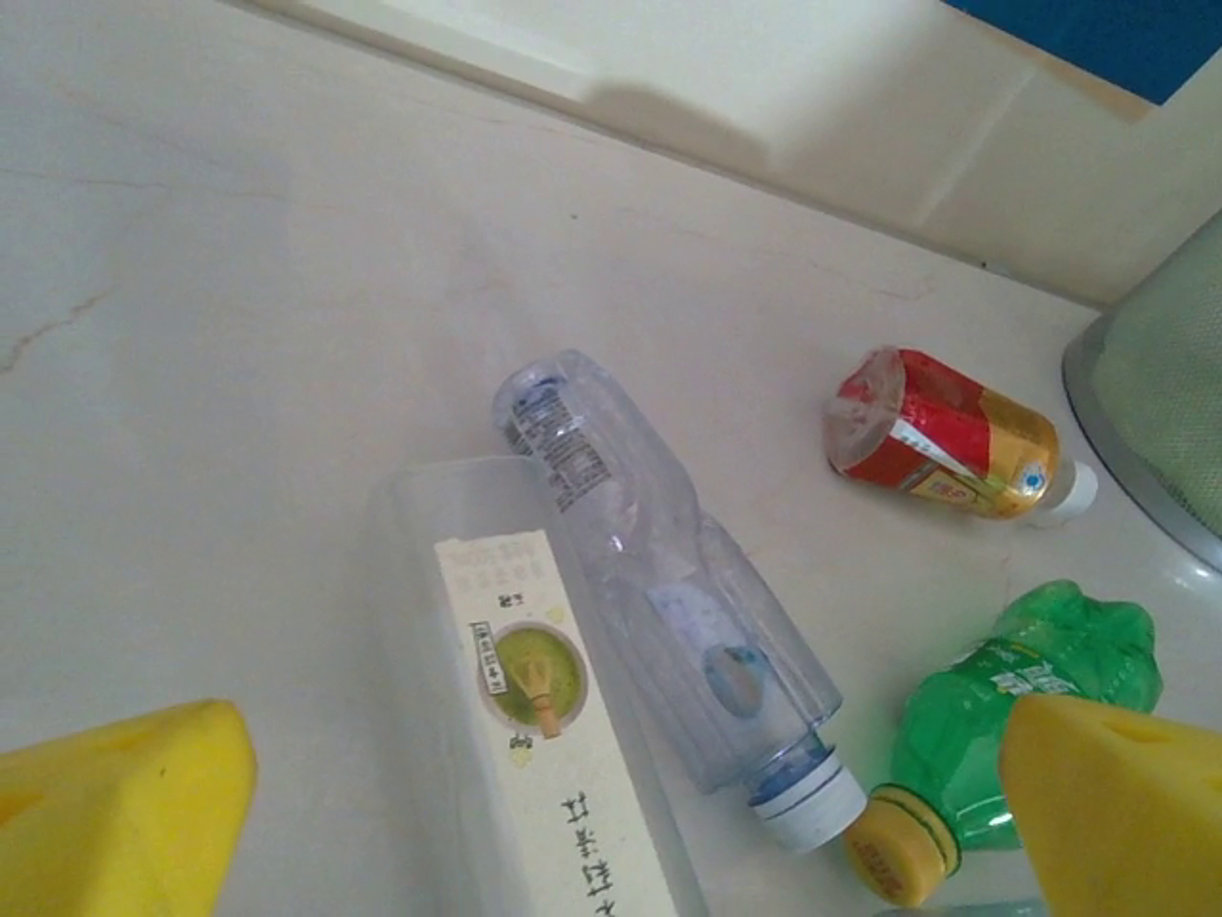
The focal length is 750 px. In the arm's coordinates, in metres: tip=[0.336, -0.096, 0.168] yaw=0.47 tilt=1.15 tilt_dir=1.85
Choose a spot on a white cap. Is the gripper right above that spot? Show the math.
White cap: pixel (825, 801)
Spot straight below the gripper: (409, 901)
Gap right in the picture ≈ 0.112 m
Gap up in the picture ≈ 0.026 m
Picture right, in the arm's axes = (cos(yaw), sin(yaw)) = (cos(0.47), sin(0.47)) = (0.892, 0.453)
Picture up, in the arm's axes = (-sin(yaw), cos(yaw)) = (-0.453, 0.892)
Move = gap right × picture right + gap up × picture up = 0.112 × (0.892, 0.453) + 0.026 × (-0.453, 0.892) = (0.088, 0.074) m
Target = tip + move = (0.336, -0.096) + (0.088, 0.074) = (0.424, -0.022) m
Length of the move = √(0.088² + 0.074²) = 0.115 m
Lined up (within 0.02 m)? 0.115 ≥ 0.02, so no
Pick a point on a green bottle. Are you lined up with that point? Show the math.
Green bottle: pixel (1058, 640)
Spot straight below the gripper: (409, 901)
Gap right in the picture ≈ 0.218 m
Gap up in the picture ≈ 0.088 m
Picture right, in the arm's axes = (cos(yaw), sin(yaw)) = (cos(0.47), sin(0.47)) = (0.892, 0.453)
Picture up, in the arm's axes = (-sin(yaw), cos(yaw)) = (-0.453, 0.892)
Move = gap right × picture right + gap up × picture up = 0.218 × (0.892, 0.453) + 0.088 × (-0.453, 0.892) = (0.155, 0.177) m
Target = tip + move = (0.336, -0.096) + (0.155, 0.177) = (0.491, 0.081) m
Length of the move = √(0.155² + 0.177²) = 0.235 m
Lined up (within 0.02 m)? 0.235 ≥ 0.02, so no
